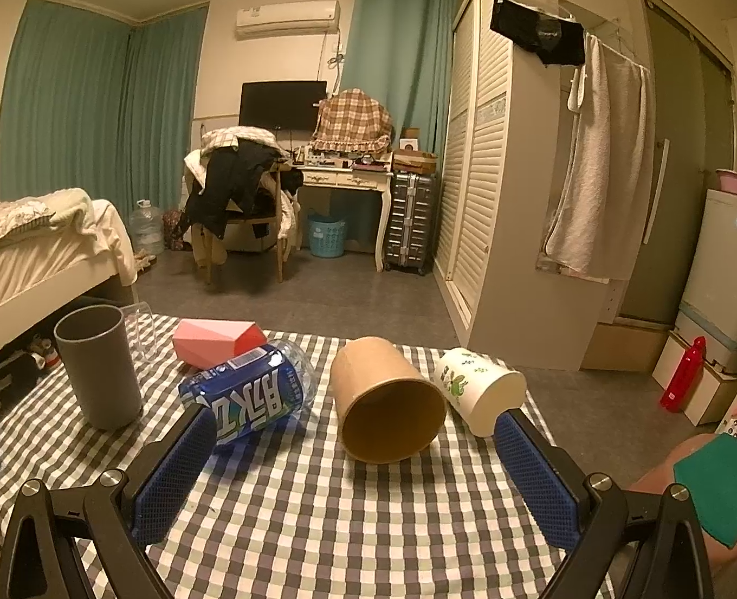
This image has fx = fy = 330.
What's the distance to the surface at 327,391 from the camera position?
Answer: 336 mm
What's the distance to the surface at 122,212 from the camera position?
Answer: 2737 mm
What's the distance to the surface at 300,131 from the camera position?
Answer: 2435 mm
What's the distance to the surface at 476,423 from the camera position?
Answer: 277 mm
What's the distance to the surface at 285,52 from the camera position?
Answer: 2216 mm
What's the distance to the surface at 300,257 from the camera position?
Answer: 2510 mm
